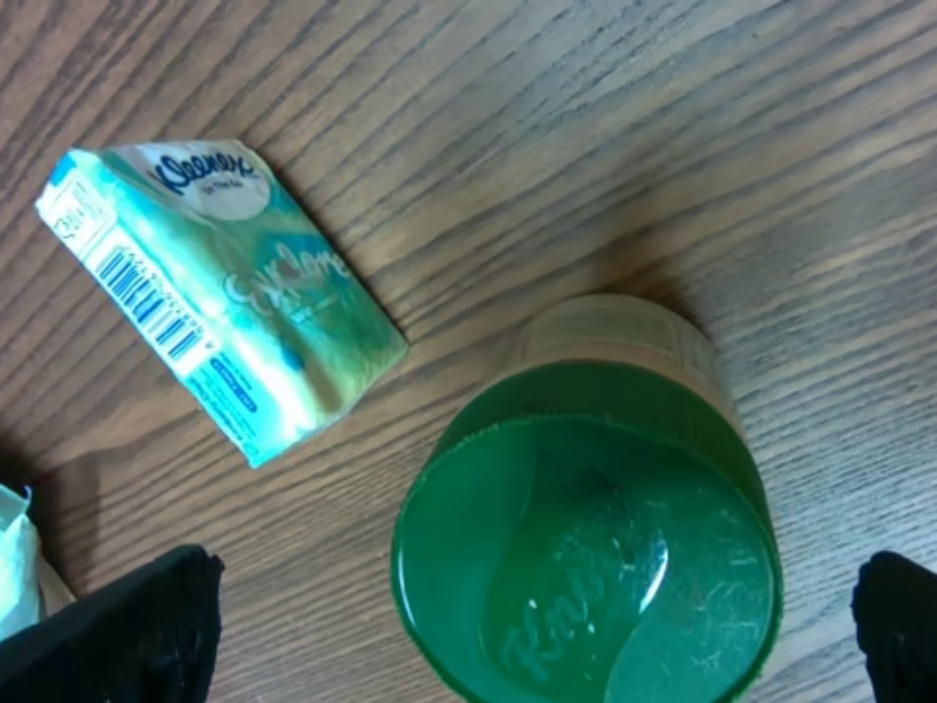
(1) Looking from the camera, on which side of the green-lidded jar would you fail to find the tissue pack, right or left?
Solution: right
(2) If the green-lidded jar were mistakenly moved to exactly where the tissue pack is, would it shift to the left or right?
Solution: left
